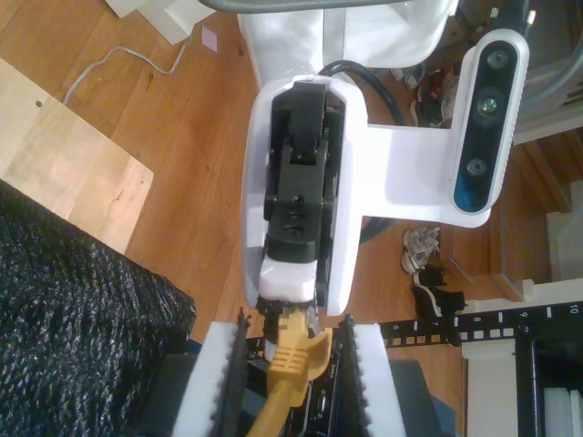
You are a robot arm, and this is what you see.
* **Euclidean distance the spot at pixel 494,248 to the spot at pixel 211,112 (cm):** 195
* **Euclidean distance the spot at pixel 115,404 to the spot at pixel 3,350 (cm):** 13
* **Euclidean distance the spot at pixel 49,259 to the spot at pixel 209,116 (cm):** 163
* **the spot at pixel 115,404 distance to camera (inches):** 23
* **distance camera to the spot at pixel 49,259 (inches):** 22
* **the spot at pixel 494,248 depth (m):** 3.27
